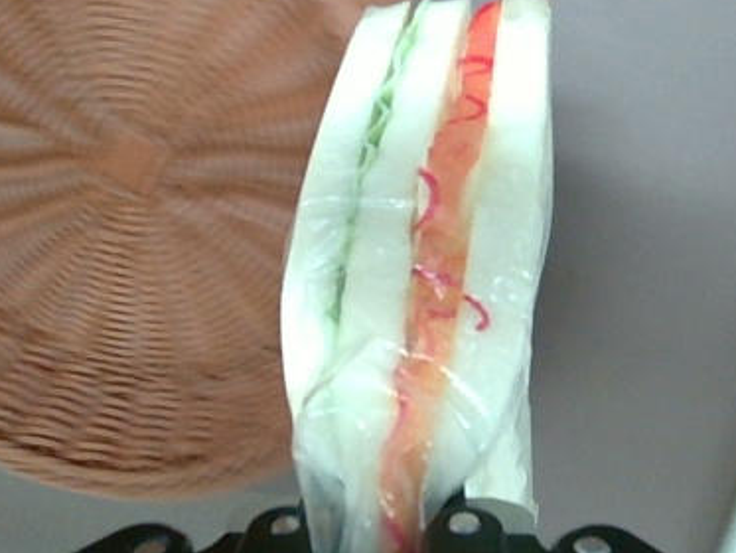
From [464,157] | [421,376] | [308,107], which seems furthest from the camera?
[308,107]

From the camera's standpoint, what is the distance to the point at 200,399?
382 mm

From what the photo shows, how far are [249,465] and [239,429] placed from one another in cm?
2.0

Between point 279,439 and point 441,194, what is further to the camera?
point 279,439

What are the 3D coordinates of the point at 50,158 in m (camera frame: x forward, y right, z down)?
(0.376, -0.149, -0.056)

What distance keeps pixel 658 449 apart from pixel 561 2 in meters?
0.215

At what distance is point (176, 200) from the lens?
1.202 feet

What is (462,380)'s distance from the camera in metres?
0.139

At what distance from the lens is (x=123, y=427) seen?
37.9 cm

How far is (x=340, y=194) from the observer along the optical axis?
0.162 meters

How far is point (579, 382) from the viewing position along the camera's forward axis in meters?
0.363

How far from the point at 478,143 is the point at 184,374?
0.265 metres

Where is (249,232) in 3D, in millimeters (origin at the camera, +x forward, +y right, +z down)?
(360, -54, -21)

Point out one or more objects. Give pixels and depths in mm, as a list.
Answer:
- wrapped sandwich (421,307): 145 mm

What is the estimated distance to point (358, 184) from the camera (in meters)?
0.162

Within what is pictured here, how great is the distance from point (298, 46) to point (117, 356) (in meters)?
0.179

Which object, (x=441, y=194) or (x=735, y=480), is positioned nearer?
(x=441, y=194)

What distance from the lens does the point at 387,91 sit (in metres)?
0.174
